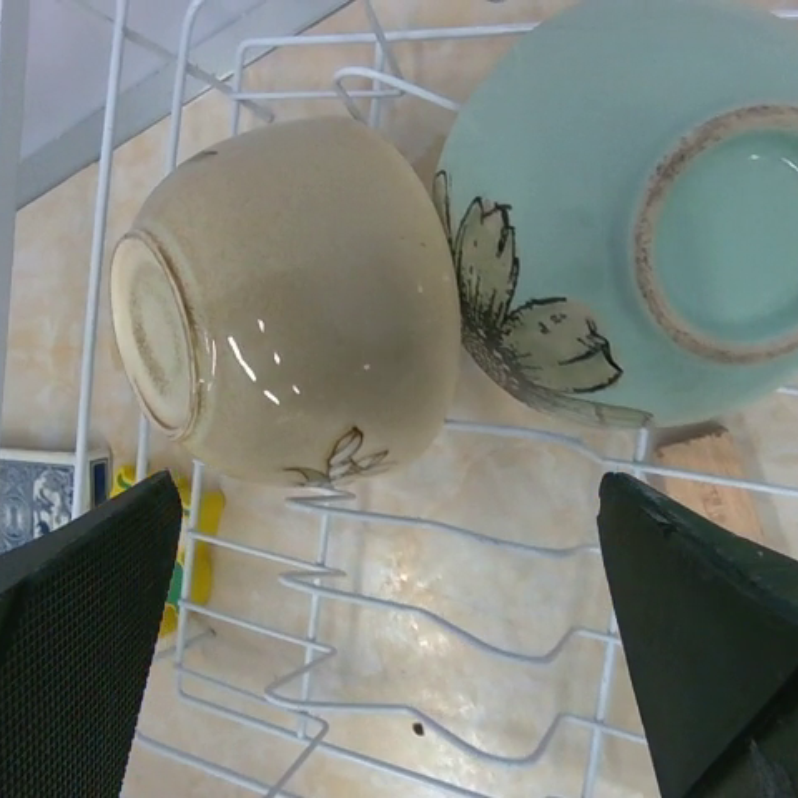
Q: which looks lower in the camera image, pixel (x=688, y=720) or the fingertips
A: Pixel (x=688, y=720) is lower in the camera image.
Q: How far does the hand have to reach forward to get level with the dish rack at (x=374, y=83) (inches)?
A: Still 7.9 inches.
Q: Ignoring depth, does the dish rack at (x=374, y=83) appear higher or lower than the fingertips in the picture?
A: In the picture, the dish rack at (x=374, y=83) appears higher than the fingertips.
